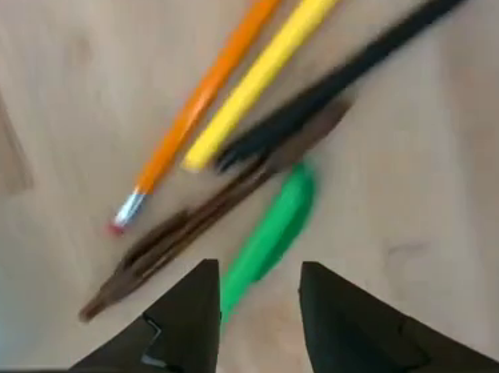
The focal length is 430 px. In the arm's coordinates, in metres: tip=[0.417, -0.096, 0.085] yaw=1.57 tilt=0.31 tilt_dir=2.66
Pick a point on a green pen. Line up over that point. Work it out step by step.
Green pen: at (272, 227)
Where the gripper would land: (216, 232)
Error right in the picture ≈ 0.024 m
Error up in the picture ≈ 0.002 m
Picture right, in the arm's axes = (cos(yaw), sin(yaw)) = (cos(1.57), sin(1.57)) = (0.001, 1.000)
Picture up, in the arm's axes = (-sin(yaw), cos(yaw)) = (-1.000, 0.001)
Move = error right * picture right + error up * picture up = 0.024 * (0.001, 1.000) + 0.002 * (-1.000, 0.001) = (-0.002, 0.024) m
Target = tip + move = (0.417, -0.096) + (-0.002, 0.024) = (0.415, -0.072) m
Distance to move = sqrt((-0.002)^2 + 0.024^2) = 0.024 m
Lined up before moving (within 0.02 m)? 0.024 >= 0.02, so no
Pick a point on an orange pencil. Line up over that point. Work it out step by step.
Orange pencil: at (206, 93)
Where the gripper would land: (216, 232)
Error right in the picture ≈ -0.005 m
Error up in the picture ≈ 0.059 m
Picture right, in the arm's axes = (cos(yaw), sin(yaw)) = (cos(1.57), sin(1.57)) = (0.001, 1.000)
Picture up, in the arm's axes = (-sin(yaw), cos(yaw)) = (-1.000, 0.001)
Move = error right * picture right + error up * picture up = -0.005 * (0.001, 1.000) + 0.059 * (-1.000, 0.001) = (-0.059, -0.005) m
Target = tip + move = (0.417, -0.096) + (-0.059, -0.005) = (0.358, -0.101) m
Distance to move = sqrt((-0.059)^2 + (-0.005)^2) = 0.059 m
Lined up before moving (within 0.02 m)? 0.059 >= 0.02, so no
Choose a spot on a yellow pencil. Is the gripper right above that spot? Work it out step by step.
Yellow pencil: at (278, 59)
Where the gripper would land: (216, 232)
Error right in the picture ≈ 0.026 m
Error up in the picture ≈ 0.074 m
Picture right, in the arm's axes = (cos(yaw), sin(yaw)) = (cos(1.57), sin(1.57)) = (0.001, 1.000)
Picture up, in the arm's axes = (-sin(yaw), cos(yaw)) = (-1.000, 0.001)
Move = error right * picture right + error up * picture up = 0.026 * (0.001, 1.000) + 0.074 * (-1.000, 0.001) = (-0.074, 0.026) m
Target = tip + move = (0.417, -0.096) + (-0.074, 0.026) = (0.343, -0.070) m
Distance to move = sqrt((-0.074)^2 + 0.026^2) = 0.078 m
Lined up (within 0.02 m)? 0.078 >= 0.02, so no
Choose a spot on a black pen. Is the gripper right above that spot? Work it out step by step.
Black pen: at (351, 68)
Where the gripper would land: (216, 232)
Error right in the picture ≈ 0.062 m
Error up in the picture ≈ 0.073 m
Picture right, in the arm's axes = (cos(yaw), sin(yaw)) = (cos(1.57), sin(1.57)) = (0.001, 1.000)
Picture up, in the arm's axes = (-sin(yaw), cos(yaw)) = (-1.000, 0.001)
Move = error right * picture right + error up * picture up = 0.062 * (0.001, 1.000) + 0.073 * (-1.000, 0.001) = (-0.073, 0.062) m
Target = tip + move = (0.417, -0.096) + (-0.073, 0.062) = (0.344, -0.034) m
Distance to move = sqrt((-0.073)^2 + 0.062^2) = 0.096 m
Lined up (within 0.02 m)? 0.096 >= 0.02, so no
